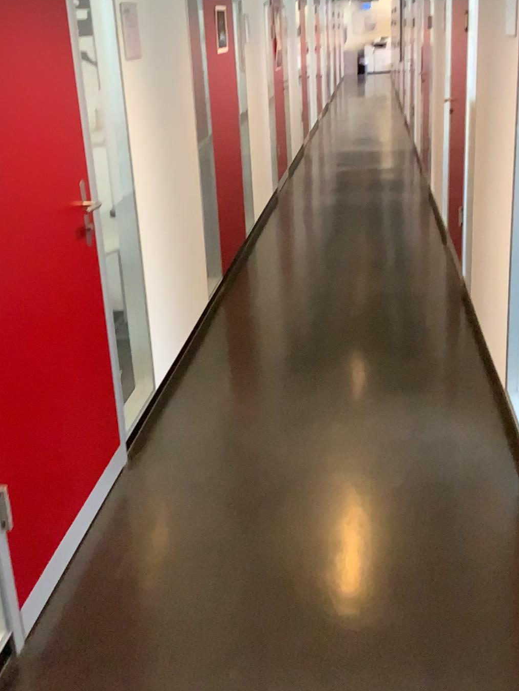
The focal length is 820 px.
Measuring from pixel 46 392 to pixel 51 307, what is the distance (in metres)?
0.26

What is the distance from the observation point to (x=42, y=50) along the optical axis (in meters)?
2.41

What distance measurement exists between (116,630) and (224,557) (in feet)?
1.39

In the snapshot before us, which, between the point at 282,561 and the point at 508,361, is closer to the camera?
the point at 282,561

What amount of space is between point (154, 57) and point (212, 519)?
7.10ft

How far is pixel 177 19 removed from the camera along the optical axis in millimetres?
4123

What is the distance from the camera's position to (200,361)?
13.7 feet

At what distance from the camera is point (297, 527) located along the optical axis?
2770 millimetres

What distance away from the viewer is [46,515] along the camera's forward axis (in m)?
2.50

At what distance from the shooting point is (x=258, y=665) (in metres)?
2.20

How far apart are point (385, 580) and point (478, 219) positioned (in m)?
1.82

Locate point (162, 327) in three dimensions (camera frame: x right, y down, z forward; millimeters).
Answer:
(-454, -88, 3836)

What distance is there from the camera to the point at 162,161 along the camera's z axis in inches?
151

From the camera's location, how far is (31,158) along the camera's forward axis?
7.72 feet

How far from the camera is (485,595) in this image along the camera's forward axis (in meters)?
2.39

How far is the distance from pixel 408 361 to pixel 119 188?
5.54 feet

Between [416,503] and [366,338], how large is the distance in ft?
5.34

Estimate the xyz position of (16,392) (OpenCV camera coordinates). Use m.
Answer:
(-0.67, 0.13, 2.28)

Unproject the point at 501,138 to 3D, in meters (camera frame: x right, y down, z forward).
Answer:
(0.95, -0.81, 3.15)
